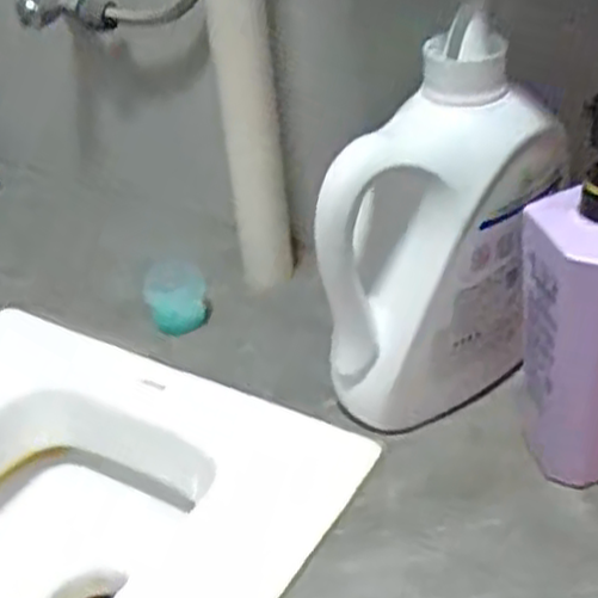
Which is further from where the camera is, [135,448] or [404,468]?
[135,448]

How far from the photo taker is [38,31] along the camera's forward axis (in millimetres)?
981

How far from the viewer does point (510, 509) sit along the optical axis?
630mm

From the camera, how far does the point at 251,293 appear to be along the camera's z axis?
3.114ft

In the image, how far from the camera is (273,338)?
93.0 centimetres

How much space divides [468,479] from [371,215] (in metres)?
0.212

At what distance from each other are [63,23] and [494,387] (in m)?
0.628

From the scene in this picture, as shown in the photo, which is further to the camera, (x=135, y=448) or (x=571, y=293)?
(x=135, y=448)

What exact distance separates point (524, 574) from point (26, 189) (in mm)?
782

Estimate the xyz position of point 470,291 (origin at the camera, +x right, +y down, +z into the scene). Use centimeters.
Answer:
(12.2, -0.5, 61.9)

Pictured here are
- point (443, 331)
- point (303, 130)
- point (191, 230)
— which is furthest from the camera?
point (191, 230)

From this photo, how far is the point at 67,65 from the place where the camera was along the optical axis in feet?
3.281

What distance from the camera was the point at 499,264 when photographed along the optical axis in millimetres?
594

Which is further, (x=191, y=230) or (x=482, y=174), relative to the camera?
(x=191, y=230)

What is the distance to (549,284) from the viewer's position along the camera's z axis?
0.577 meters

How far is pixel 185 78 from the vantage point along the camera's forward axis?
0.952 m

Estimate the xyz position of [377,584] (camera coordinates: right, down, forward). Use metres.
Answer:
(0.054, 0.193, 0.591)

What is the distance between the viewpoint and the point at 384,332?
0.675 meters

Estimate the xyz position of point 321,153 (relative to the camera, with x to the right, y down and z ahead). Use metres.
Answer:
(0.024, -0.150, 0.904)

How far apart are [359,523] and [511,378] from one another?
0.507ft

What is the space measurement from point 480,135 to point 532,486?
0.260 m

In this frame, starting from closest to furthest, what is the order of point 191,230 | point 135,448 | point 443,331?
point 443,331 < point 135,448 < point 191,230

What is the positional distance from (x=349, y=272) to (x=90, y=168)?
0.505 metres
